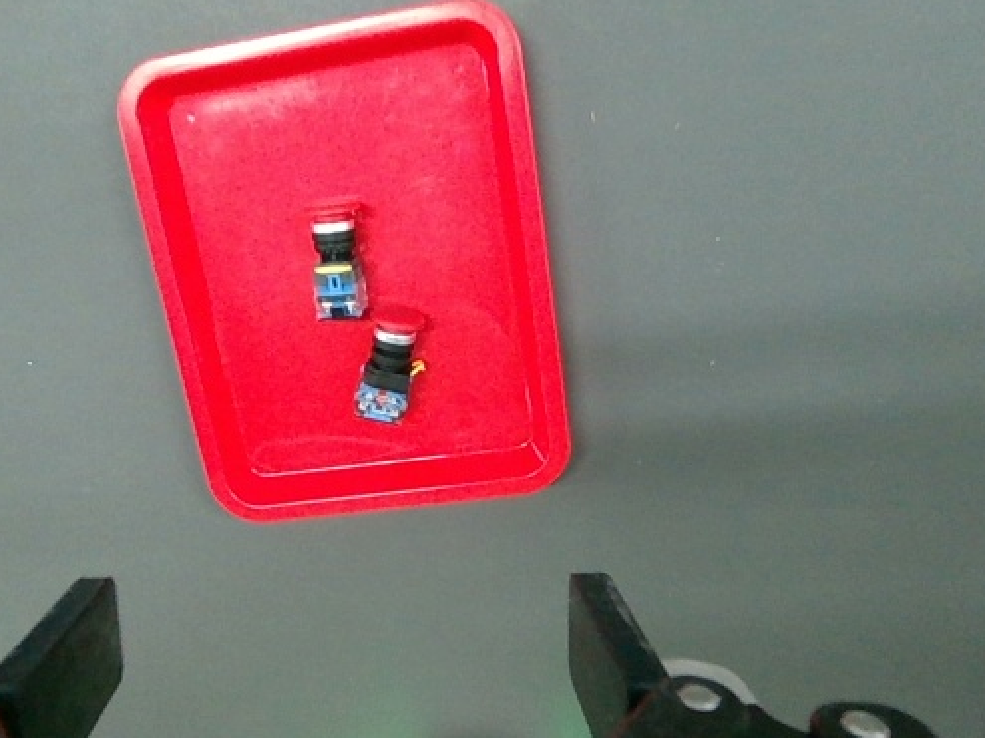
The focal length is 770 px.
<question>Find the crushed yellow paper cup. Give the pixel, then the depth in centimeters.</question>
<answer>I don't see the crushed yellow paper cup anywhere in the frame.</answer>
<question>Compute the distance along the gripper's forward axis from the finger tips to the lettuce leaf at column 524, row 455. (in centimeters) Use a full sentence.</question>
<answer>I don't see any lettuce leaf in this image.</answer>
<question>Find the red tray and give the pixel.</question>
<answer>column 249, row 146</answer>
